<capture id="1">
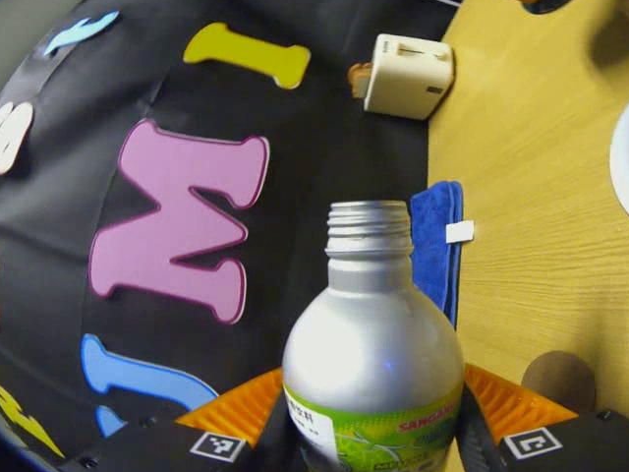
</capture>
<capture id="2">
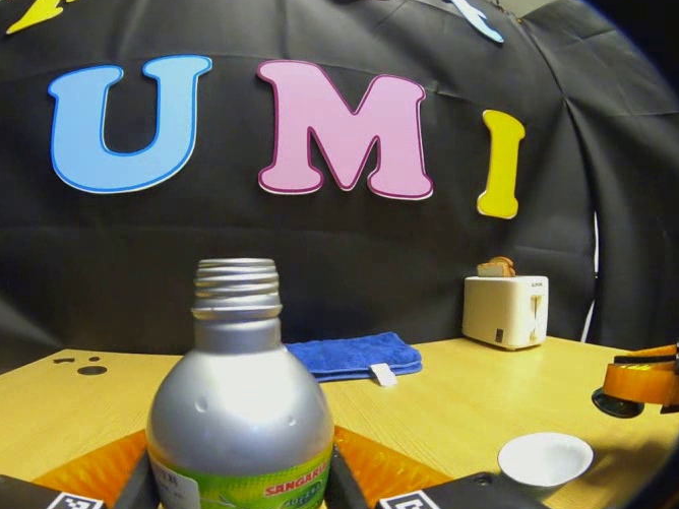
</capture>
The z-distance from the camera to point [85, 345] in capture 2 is 0.438 m.
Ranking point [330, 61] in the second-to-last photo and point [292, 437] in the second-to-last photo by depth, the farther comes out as point [330, 61] in the second-to-last photo.
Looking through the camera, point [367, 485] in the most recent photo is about 0.083 m away.
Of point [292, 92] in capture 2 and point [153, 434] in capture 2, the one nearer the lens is point [153, 434] in capture 2.
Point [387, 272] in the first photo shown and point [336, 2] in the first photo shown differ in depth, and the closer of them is point [387, 272] in the first photo shown.
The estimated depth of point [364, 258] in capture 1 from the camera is 0.090 m.
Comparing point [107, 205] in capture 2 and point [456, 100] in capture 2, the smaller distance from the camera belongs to point [107, 205] in capture 2.
